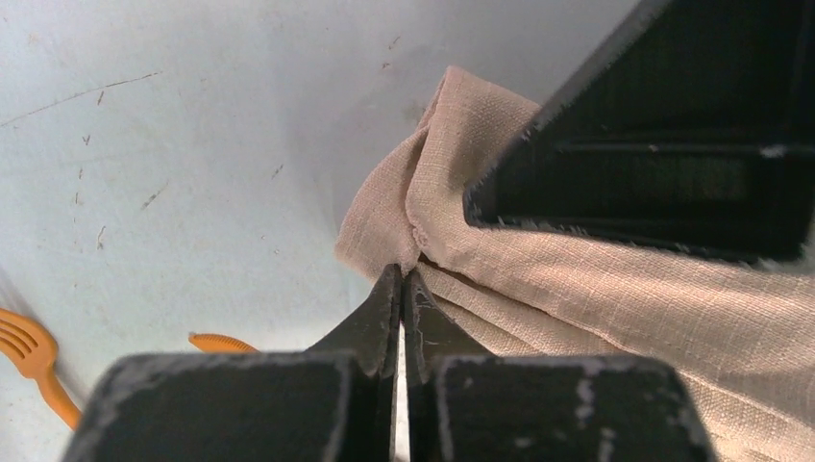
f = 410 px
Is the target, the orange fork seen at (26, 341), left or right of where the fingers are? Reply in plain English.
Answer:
For the orange fork seen at (26, 341), it's left.
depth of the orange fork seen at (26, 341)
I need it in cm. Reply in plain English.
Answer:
The orange fork seen at (26, 341) sits about 19.1cm away.
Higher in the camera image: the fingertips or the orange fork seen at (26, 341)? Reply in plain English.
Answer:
The fingertips are higher in the camera image.
